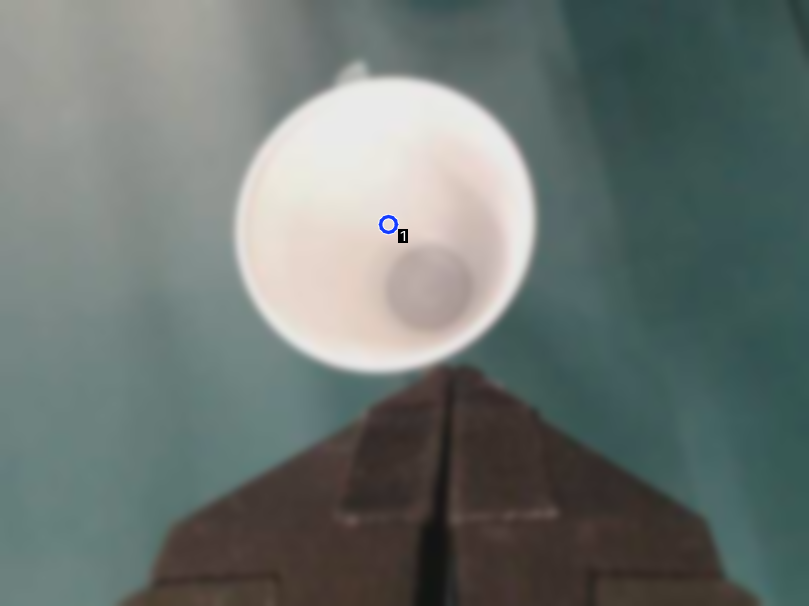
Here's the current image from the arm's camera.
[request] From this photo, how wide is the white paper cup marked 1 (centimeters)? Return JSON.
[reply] {"value_cm": 8.0}
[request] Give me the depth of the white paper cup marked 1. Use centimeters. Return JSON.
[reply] {"value_cm": 31.5}
